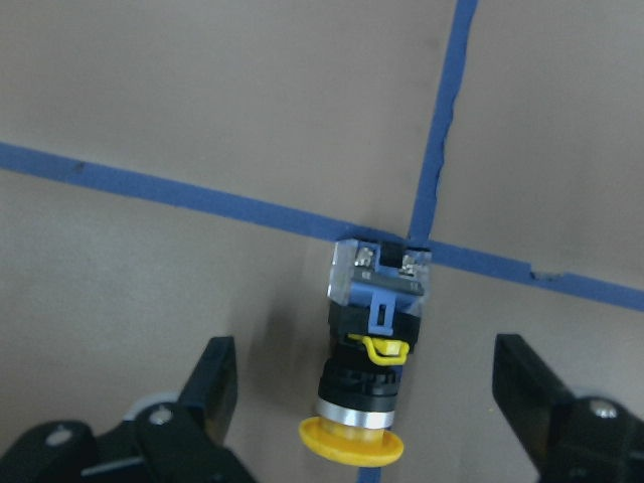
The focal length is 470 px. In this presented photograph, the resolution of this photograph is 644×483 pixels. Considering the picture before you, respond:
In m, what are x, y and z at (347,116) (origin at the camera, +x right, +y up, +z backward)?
(0.007, 0.053, -0.202)

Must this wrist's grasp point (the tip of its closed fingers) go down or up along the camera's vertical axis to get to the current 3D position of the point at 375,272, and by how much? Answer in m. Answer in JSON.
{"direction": "up", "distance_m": 0.027}

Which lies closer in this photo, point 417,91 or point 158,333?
point 158,333

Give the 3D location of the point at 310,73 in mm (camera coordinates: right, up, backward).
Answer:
(-8, 71, -201)

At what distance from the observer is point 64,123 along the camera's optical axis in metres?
0.183

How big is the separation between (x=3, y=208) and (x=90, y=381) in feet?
0.241

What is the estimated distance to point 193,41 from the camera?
193 mm

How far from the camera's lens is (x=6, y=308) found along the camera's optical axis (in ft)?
0.578

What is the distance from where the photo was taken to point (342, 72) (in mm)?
203

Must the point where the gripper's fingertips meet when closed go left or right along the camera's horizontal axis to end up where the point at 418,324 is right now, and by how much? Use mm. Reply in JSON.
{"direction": "right", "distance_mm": 20}

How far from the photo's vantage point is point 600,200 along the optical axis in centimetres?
21.9

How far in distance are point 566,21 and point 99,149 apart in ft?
0.712

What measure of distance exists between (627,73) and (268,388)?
0.729 ft

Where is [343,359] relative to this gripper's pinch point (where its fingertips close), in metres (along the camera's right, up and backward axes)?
(-0.007, -0.005, -0.012)

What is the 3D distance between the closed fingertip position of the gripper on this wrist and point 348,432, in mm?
31

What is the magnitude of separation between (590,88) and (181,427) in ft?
0.744

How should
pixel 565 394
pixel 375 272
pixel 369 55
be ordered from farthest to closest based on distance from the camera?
pixel 369 55 > pixel 375 272 > pixel 565 394

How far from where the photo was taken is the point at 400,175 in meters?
0.204

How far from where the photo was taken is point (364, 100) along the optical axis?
20.4cm

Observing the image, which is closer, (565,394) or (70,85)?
(565,394)

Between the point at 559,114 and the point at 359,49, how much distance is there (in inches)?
3.86

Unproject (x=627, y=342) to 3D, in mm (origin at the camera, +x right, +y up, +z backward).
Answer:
(138, -48, -217)

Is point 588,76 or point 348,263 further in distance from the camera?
point 588,76

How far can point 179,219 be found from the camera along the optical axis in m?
0.188

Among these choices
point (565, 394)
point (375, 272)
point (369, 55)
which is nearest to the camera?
point (565, 394)

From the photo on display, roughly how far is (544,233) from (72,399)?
0.208 metres

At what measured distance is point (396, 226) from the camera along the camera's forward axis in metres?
0.202
